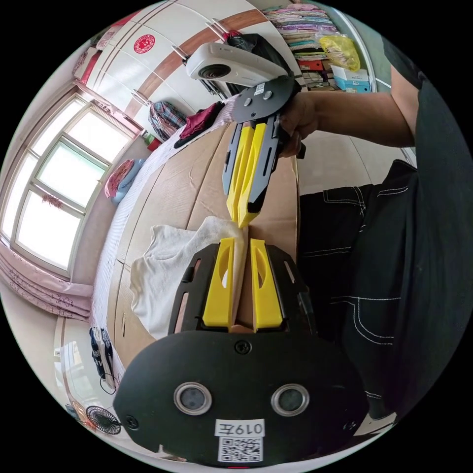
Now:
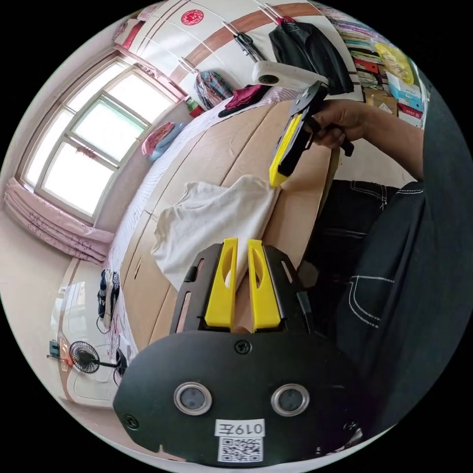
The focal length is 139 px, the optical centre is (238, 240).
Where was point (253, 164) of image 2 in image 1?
[216, 197]
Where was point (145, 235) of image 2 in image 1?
[122, 287]
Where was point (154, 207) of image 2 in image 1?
[126, 255]
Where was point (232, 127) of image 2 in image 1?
[189, 157]
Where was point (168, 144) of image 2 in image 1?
[130, 183]
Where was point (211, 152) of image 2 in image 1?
[171, 188]
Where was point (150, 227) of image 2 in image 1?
[125, 278]
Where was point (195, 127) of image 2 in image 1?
[154, 162]
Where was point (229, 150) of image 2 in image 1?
[189, 183]
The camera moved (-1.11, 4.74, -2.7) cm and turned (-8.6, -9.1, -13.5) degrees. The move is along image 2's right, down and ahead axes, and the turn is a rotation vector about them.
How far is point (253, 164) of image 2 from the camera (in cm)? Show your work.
Same point in image 1: (216, 197)
Lens distortion: too large to triangulate
Depth by eye ≈ 36.7 cm
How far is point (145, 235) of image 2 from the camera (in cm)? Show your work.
Same point in image 1: (122, 287)
Lens distortion: too large to triangulate
Depth by eye ≈ 67.9 cm
